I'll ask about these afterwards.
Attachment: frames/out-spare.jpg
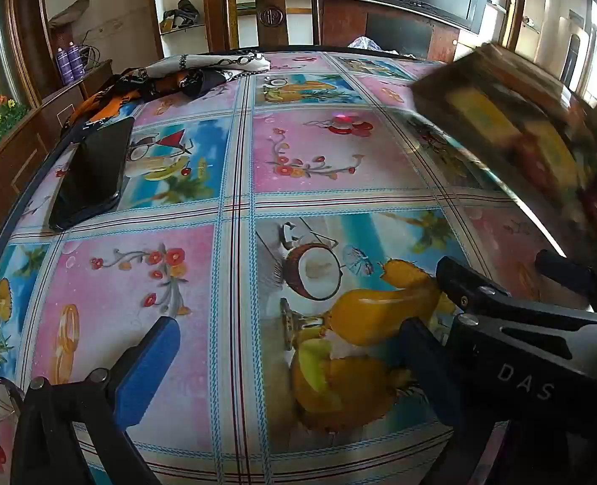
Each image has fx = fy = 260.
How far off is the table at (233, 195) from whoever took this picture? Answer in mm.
164mm.
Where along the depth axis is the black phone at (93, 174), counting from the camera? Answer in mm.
172mm.
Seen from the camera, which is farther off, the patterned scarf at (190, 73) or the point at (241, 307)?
The patterned scarf at (190, 73).
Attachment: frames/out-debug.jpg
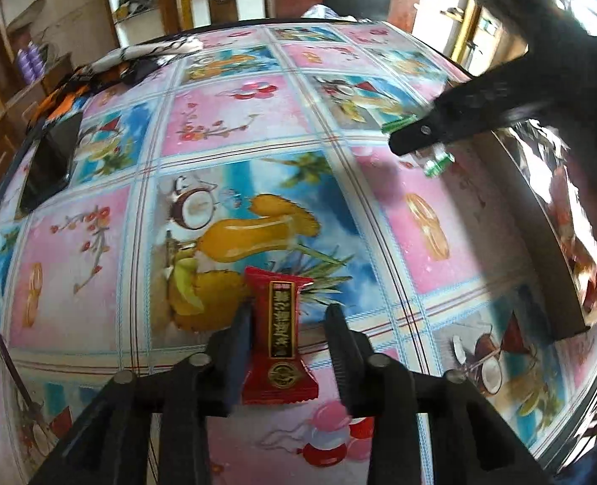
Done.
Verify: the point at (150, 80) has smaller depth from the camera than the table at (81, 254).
No.
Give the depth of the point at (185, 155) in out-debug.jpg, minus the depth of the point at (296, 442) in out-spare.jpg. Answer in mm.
101mm.
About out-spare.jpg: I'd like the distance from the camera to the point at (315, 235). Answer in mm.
147mm.
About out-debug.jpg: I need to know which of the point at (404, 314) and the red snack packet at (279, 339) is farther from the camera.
The point at (404, 314).
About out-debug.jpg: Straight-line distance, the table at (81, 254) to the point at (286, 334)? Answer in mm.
155mm.
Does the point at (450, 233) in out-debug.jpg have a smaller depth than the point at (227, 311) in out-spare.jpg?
No.
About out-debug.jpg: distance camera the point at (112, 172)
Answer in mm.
174mm.
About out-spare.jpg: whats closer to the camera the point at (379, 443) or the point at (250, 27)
The point at (379, 443).
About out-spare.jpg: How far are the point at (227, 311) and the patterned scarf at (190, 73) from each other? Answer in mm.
331mm.
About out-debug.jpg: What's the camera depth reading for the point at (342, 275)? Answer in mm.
141mm.
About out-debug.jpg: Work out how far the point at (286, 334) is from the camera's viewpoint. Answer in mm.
106mm.
